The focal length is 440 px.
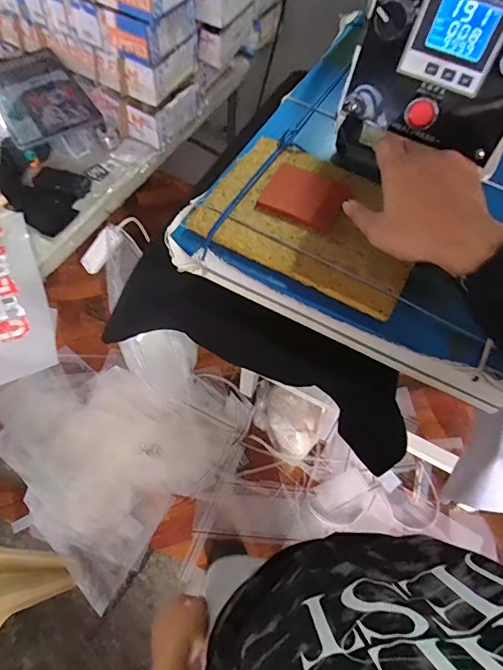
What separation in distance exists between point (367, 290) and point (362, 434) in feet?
0.81

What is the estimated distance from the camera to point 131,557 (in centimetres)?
124.6

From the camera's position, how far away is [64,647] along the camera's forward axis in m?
1.17

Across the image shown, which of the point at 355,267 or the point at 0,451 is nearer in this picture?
the point at 355,267

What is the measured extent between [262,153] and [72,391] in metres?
1.21

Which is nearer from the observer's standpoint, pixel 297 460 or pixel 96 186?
pixel 96 186

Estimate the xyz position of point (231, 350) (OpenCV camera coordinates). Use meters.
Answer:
(-0.032, 0.024, 0.681)

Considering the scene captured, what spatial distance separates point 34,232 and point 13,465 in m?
0.80

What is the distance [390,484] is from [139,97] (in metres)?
1.28

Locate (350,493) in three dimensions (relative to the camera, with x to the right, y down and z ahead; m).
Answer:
(0.311, 0.499, 1.367)

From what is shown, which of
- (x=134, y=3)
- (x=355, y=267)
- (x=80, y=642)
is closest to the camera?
(x=355, y=267)

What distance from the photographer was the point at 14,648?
115.7 centimetres

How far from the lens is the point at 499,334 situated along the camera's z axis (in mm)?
356

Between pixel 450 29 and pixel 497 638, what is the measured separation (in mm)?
439

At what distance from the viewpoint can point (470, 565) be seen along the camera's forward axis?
0.32 meters

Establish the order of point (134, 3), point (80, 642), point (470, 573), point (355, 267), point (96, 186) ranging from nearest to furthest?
1. point (470, 573)
2. point (355, 267)
3. point (134, 3)
4. point (96, 186)
5. point (80, 642)

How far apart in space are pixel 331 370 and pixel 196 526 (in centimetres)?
91.7

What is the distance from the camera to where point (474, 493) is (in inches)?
21.93

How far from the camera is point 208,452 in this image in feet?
4.64

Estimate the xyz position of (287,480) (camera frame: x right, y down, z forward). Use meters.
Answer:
(0.115, 0.461, 1.379)

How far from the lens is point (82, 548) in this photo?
4.109ft

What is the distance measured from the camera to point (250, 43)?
1.10 meters

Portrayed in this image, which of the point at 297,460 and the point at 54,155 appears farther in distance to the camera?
the point at 297,460
